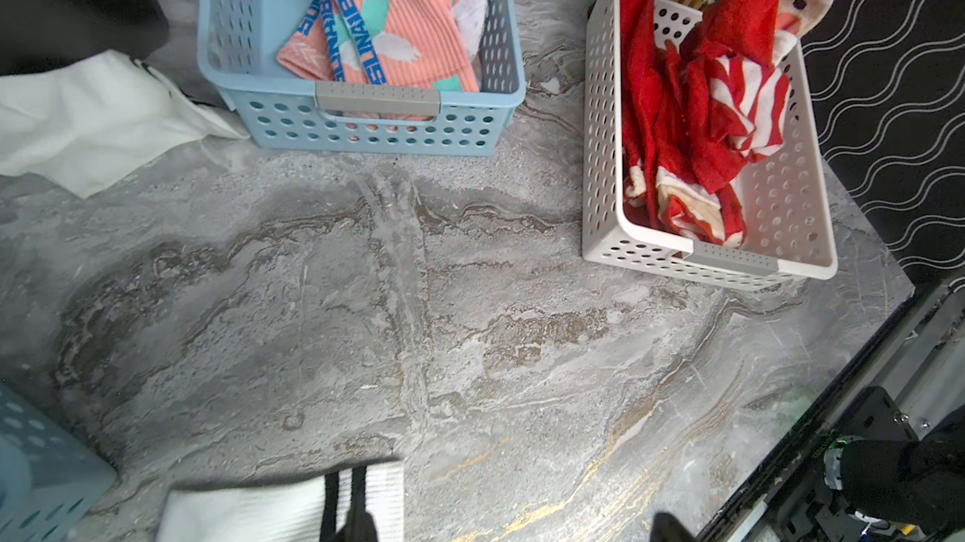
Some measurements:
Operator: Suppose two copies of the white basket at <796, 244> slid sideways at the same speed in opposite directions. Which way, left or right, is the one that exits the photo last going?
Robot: left
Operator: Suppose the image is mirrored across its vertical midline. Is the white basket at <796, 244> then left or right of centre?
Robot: left
